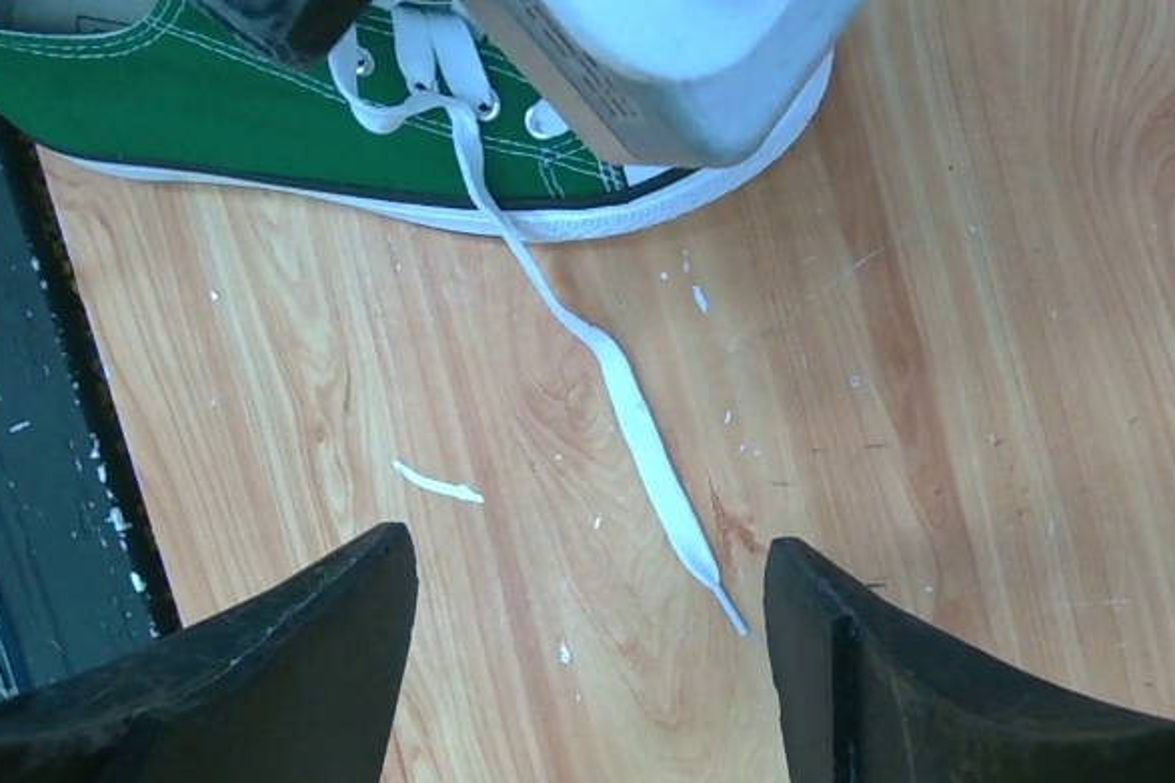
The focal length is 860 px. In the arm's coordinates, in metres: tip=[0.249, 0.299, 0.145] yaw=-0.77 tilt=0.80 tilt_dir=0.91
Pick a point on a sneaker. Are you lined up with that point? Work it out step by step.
Sneaker: at (59, 57)
Where the gripper would land if lowered vertically: (652, 466)
Error right in the image ≈ -0.161 m
Error up in the image ≈ 0.120 m
Image right, in the arm's axes = (cos(yaw), sin(yaw)) = (cos(-0.77), sin(-0.77)) = (0.718, -0.696)
Image up, in the arm's axes = (-sin(yaw), cos(yaw)) = (0.696, 0.718)
Move = error right × image right + error up × image up = -0.161 × (0.718, -0.696) + 0.120 × (0.696, 0.718) = (-0.032, 0.198) m
New position = tip + move = (0.249, 0.299) + (-0.032, 0.198) = (0.217, 0.497) m
Distance to move = √((-0.032)² + 0.198²) = 0.201 m
Lined up (within 0.02 m)? 0.201 ≥ 0.02, so no
